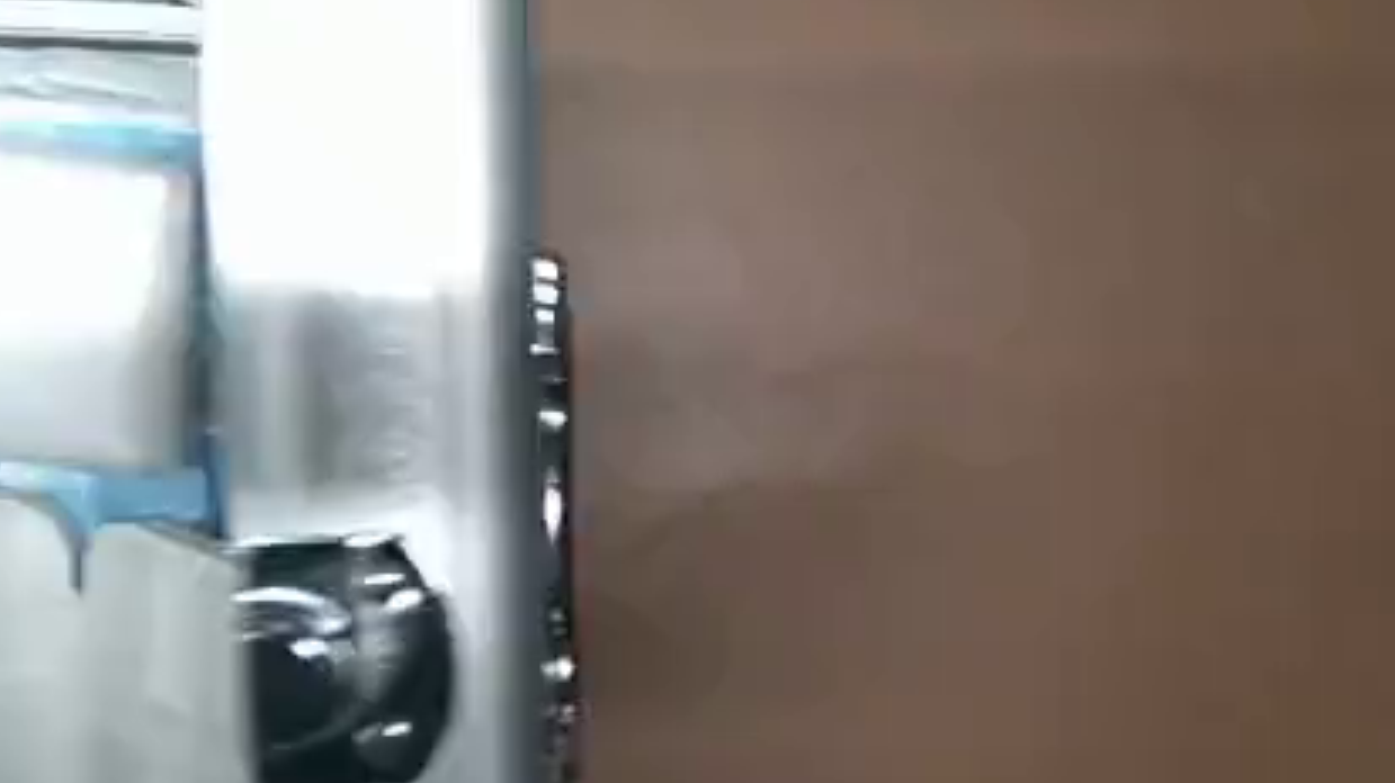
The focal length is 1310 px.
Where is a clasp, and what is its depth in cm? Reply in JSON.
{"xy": [342, 669], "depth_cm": 16.3}
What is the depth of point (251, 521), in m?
0.16
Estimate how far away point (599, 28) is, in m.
0.42
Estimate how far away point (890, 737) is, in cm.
48.1
